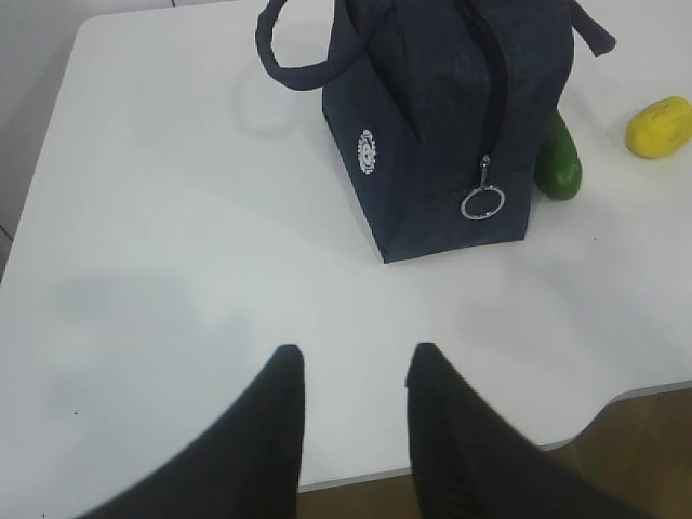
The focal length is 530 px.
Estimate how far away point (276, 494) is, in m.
0.083
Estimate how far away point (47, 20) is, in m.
0.660
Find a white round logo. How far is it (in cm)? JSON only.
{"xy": [367, 151], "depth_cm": 43.3}
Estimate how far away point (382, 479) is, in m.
0.353
